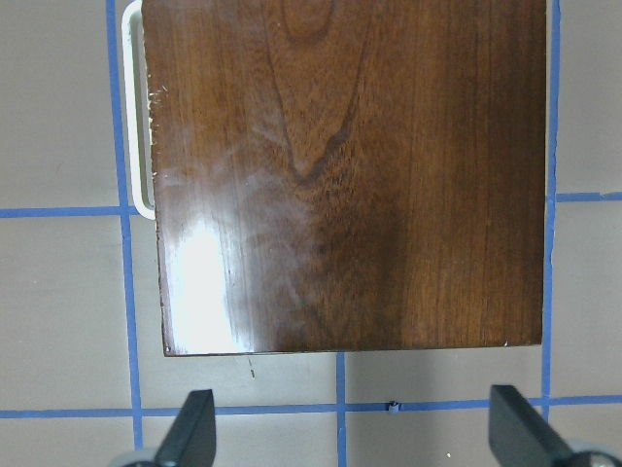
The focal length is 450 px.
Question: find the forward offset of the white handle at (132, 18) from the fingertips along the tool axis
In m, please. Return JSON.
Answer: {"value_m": 0.241}

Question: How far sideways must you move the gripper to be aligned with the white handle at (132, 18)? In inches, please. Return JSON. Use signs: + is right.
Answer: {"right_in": -6.5}

